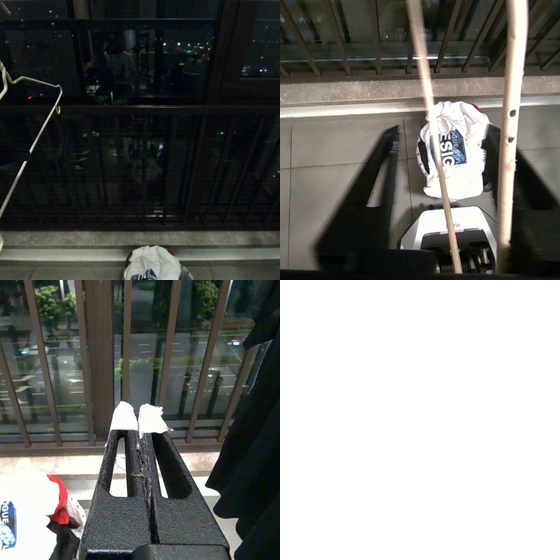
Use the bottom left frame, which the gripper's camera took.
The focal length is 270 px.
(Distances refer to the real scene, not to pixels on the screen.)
Tell me how far it is between the spot at (x=216, y=313) and the spot at (x=75, y=514). Tell me briefly.
Answer:
Straight line: 0.753 metres.
Find the distance between the spot at (x=75, y=514) and the camera. Tell me briefly.
Answer:
Roughly 0.912 metres.
Let me know the depth of the spot at (x=168, y=309). Tell me briefly.
Answer:
The spot at (x=168, y=309) sits about 0.760 metres away.
Along the viewing direction, how far away is the spot at (x=20, y=498)? Tell me briefly.
Answer:
Close to 0.776 metres.
Which is further into the scene, the spot at (x=216, y=313) or the spot at (x=250, y=514)? Tell me briefly.
Answer:
Farther: the spot at (x=216, y=313)
Depth reading at the spot at (x=38, y=542)? Tell me briefly.
Answer:
Somewhere near 0.733 metres.
depth of the spot at (x=55, y=363)
Tell me briefly.
Answer:
Somewhere near 0.854 metres.
